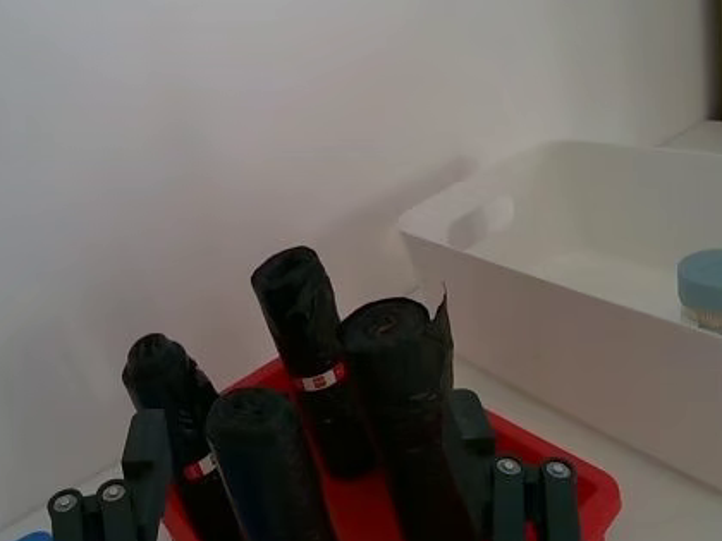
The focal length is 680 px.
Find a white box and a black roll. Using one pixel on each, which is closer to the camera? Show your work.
White box: pixel (556, 248), depth ≈ 61.9 cm
Black roll: pixel (293, 285), depth ≈ 39.4 cm
Comparison: 39.4 < 61.9
Closer to the camera: black roll
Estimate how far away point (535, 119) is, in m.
0.698
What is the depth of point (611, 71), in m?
0.735
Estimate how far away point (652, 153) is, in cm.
52.5
